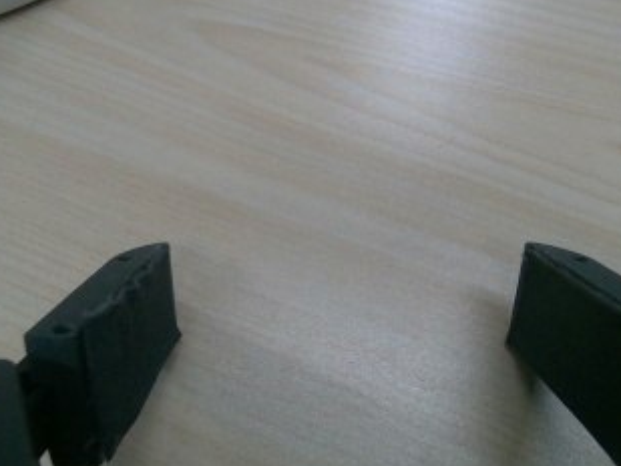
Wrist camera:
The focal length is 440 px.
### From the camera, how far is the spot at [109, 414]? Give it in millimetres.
65 millimetres.

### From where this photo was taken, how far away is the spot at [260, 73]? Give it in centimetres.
14.7 centimetres.

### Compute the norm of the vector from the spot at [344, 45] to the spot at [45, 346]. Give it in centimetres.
13.5 centimetres.

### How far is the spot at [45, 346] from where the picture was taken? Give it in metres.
0.058 metres.

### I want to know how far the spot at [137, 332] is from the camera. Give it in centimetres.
7.3 centimetres.

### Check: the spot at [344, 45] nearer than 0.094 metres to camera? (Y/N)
N.

